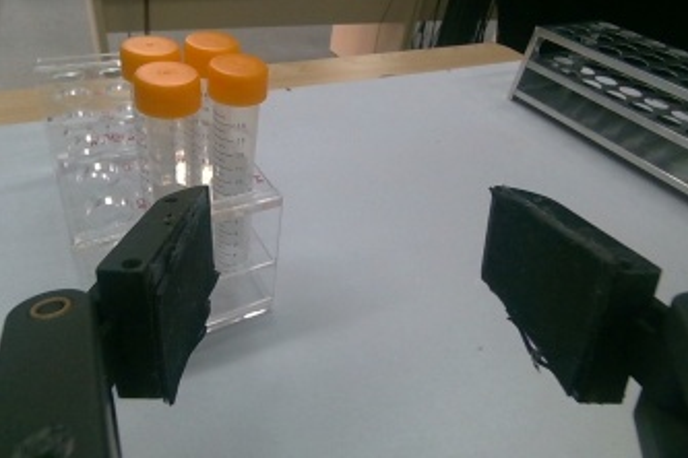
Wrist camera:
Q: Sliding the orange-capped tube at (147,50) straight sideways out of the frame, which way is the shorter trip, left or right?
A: Left
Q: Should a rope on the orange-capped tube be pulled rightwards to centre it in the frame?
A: Yes
